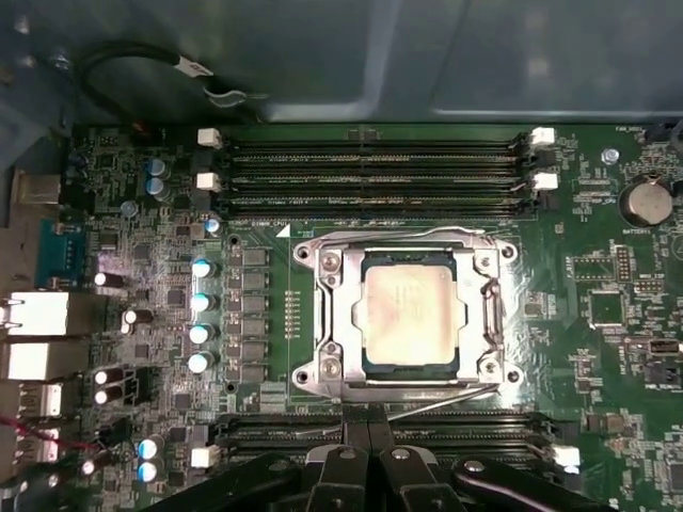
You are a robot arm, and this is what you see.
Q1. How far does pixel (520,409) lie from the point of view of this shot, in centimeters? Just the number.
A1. 18.6

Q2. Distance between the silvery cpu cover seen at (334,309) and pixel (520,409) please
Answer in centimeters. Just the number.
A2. 9.3

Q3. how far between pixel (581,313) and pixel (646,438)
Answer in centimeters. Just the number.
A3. 6.1

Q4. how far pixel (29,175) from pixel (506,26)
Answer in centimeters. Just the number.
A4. 18.9

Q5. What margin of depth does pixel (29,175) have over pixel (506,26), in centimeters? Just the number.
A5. 3.5

